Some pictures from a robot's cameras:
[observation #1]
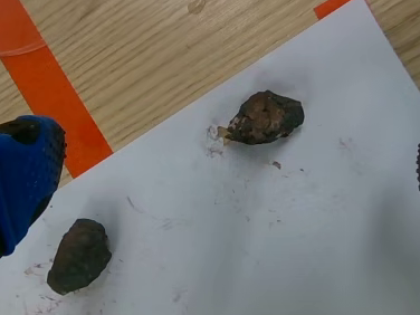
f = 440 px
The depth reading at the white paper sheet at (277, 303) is 17.8 cm.
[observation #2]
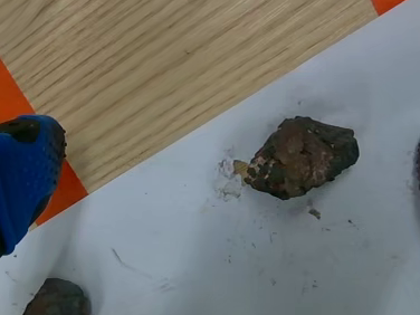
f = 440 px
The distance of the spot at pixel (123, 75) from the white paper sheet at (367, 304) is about 9.7 cm.
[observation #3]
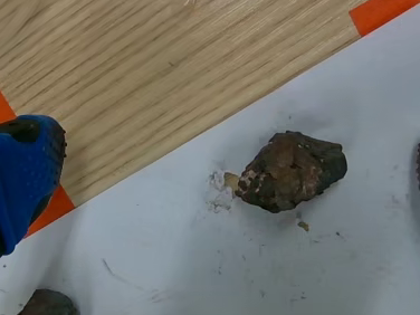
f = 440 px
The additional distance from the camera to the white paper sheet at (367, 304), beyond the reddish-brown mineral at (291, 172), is 2.3 cm.
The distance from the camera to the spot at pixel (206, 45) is 12.3 cm.
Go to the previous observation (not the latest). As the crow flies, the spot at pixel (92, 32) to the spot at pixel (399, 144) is 9.1 cm.
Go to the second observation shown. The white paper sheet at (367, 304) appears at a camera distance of 13.1 cm.
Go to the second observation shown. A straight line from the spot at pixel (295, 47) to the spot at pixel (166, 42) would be 3.6 cm long.
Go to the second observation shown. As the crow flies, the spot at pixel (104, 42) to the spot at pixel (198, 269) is 7.2 cm.
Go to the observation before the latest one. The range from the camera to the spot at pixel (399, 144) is 12.2 cm.
